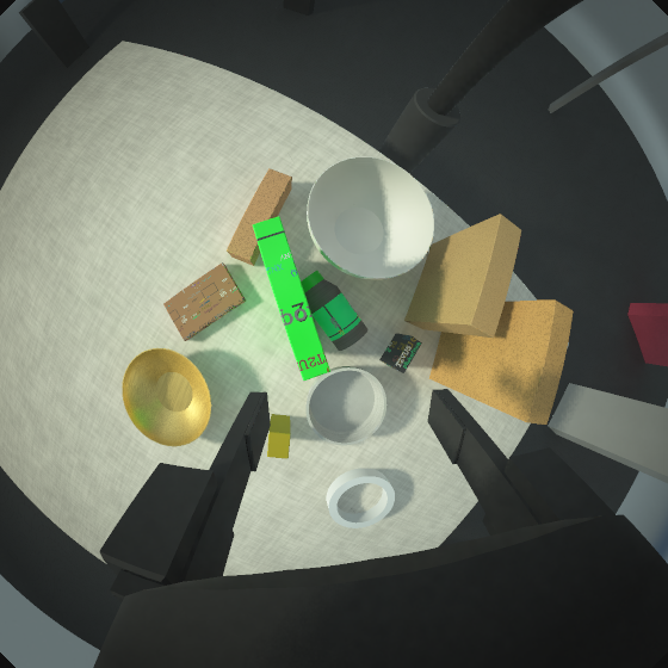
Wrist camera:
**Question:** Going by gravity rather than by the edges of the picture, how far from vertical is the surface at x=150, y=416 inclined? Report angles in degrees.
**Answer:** About 48°

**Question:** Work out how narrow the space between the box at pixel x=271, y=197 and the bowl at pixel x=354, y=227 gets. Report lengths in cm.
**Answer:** About 4 centimeters

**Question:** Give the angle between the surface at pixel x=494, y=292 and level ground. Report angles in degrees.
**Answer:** About 0°

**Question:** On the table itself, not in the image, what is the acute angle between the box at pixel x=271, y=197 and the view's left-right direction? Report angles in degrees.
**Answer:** About 67°

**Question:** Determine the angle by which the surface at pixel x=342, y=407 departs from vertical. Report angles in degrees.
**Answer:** About 90°

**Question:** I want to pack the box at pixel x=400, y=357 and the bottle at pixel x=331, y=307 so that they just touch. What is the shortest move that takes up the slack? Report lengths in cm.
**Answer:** About 4 centimeters

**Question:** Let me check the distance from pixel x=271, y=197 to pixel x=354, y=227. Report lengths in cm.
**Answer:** About 12 centimeters

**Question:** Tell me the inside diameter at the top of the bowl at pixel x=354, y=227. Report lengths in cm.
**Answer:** About 14 centimeters

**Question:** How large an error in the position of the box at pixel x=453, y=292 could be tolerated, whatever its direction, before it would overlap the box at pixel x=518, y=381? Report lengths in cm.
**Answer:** About 2 centimeters

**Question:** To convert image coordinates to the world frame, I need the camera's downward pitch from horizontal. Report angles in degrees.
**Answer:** About 80°

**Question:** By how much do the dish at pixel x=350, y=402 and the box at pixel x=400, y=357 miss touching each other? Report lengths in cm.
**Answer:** About 2 centimeters

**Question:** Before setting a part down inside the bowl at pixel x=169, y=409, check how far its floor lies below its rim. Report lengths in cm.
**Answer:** About 4 centimeters

